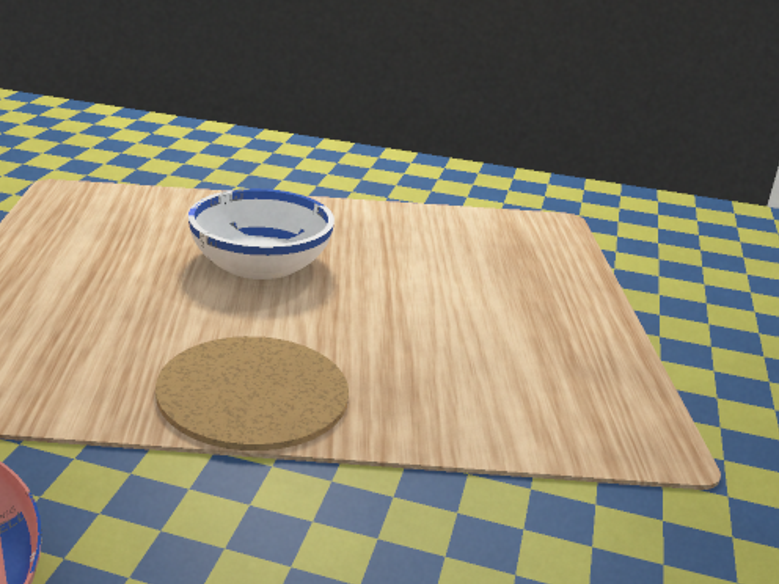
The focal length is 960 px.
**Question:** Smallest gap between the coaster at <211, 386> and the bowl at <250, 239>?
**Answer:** 6cm

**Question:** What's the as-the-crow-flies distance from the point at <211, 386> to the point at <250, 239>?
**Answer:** 18cm

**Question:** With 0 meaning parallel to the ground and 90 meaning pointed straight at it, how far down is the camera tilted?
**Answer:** 27°

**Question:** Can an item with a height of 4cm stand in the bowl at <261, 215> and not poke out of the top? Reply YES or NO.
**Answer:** NO

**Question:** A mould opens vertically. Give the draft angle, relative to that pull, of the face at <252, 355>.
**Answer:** 90°

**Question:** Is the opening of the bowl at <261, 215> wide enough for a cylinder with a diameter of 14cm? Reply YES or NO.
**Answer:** NO

